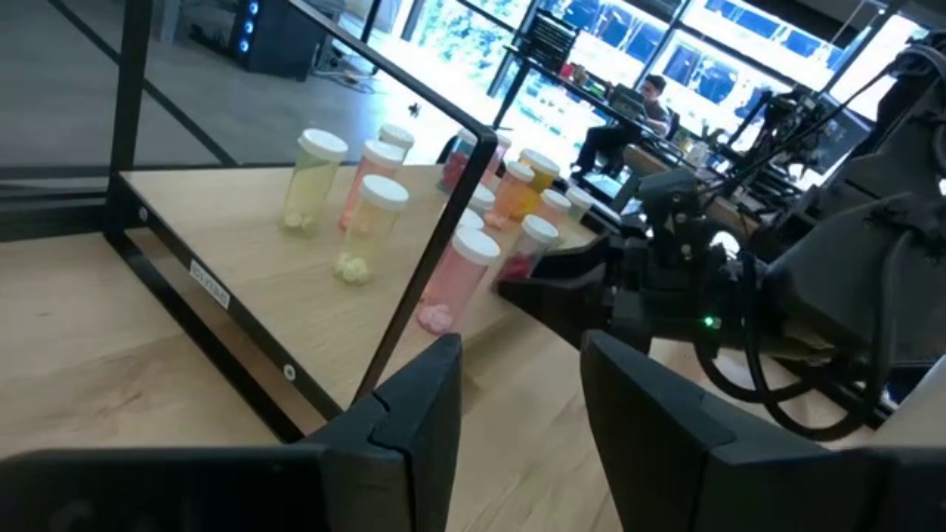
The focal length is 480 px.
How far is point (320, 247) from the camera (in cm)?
30.3
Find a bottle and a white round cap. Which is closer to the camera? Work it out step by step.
Bottle: at (322, 149), depth ~ 28.1 cm
White round cap: at (540, 229), depth ~ 33.6 cm
Depths: 28.1 < 33.6
Closer to the camera: bottle
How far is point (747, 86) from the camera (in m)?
3.130
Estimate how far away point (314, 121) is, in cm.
283.4
